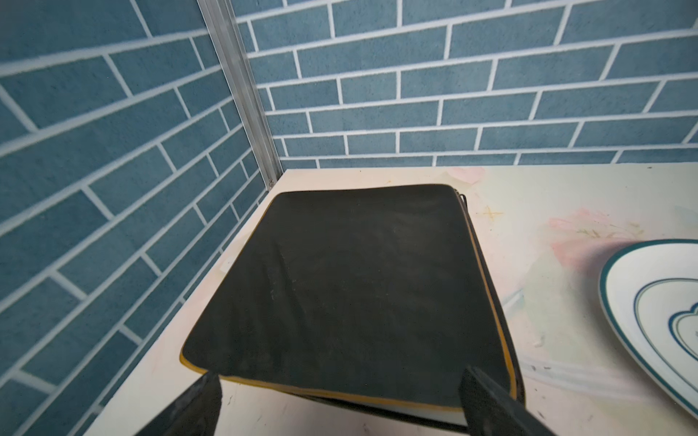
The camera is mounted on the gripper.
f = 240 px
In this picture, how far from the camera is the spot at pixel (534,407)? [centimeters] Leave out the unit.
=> 16.4
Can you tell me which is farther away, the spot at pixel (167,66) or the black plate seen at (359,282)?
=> spot at pixel (167,66)
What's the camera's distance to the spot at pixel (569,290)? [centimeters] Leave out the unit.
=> 21.9
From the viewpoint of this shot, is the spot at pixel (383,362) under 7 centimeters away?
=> No.
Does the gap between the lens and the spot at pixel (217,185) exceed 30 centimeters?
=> Yes.
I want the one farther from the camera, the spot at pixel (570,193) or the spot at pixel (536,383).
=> spot at pixel (570,193)
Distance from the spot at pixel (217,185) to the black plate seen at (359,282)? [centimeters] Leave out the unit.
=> 30.8
